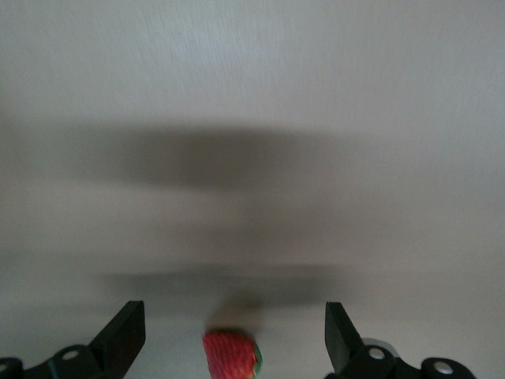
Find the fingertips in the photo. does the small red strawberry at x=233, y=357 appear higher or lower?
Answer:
lower
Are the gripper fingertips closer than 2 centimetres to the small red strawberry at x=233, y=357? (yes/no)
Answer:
no
